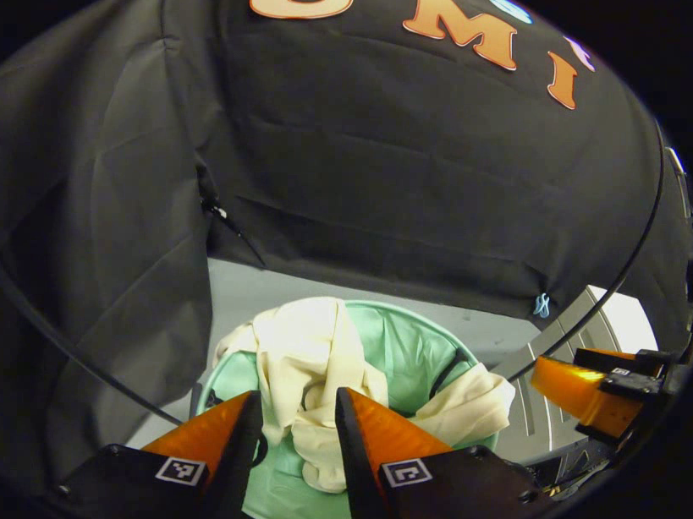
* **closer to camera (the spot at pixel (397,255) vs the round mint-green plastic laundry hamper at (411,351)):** round mint-green plastic laundry hamper at (411,351)
